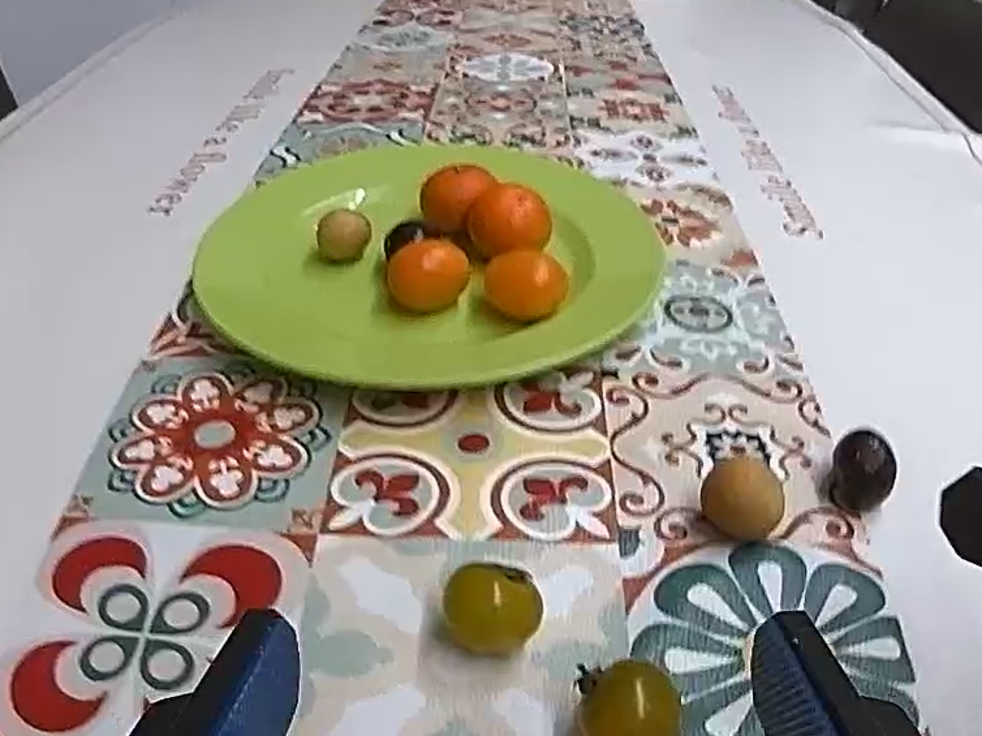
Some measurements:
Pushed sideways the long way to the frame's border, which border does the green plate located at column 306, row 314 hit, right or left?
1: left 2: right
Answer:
2
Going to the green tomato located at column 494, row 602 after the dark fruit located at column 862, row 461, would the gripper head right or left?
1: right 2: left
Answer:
2
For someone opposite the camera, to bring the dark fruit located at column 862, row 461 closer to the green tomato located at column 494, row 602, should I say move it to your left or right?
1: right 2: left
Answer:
1
